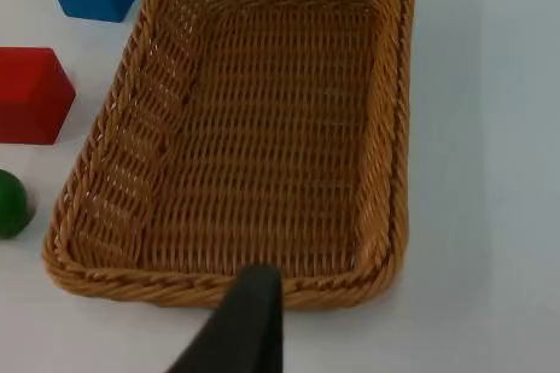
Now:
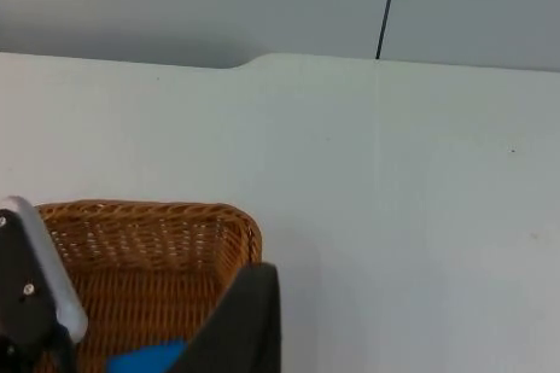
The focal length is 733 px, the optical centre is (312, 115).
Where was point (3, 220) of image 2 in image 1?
moved
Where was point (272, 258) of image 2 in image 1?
[427, 1]
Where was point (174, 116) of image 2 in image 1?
out of view
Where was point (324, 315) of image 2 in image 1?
[487, 44]
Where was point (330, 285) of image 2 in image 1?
[492, 20]
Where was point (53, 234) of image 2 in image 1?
out of view
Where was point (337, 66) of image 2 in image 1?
out of view
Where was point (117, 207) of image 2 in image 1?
out of view
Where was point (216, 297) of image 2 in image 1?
[371, 28]
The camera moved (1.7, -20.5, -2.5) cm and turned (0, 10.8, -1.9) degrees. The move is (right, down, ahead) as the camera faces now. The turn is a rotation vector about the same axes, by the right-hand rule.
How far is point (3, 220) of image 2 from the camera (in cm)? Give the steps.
In image 1: it moved, so can't triangulate
Estimated depth ≈ 36.5 cm
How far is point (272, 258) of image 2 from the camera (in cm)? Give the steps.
In image 1: (427, 1)
Lens distortion: small
Without the rotation = (427, 1) rotated by (0, -10.8, 1.9) degrees = (292, 4)
Parallax in y = 4 - 258 = -254 px
Pixels from centre = 4 - 115 = -111 px
Depth = (focal length * move down - pixels from centre * move ahead) / parallax = (733 * (-20.5) - (-111) * (-2.5)) / (-254) = (-15026.5 - 277.5) / (-254) = -15304 / (-254) = 60.3 cm
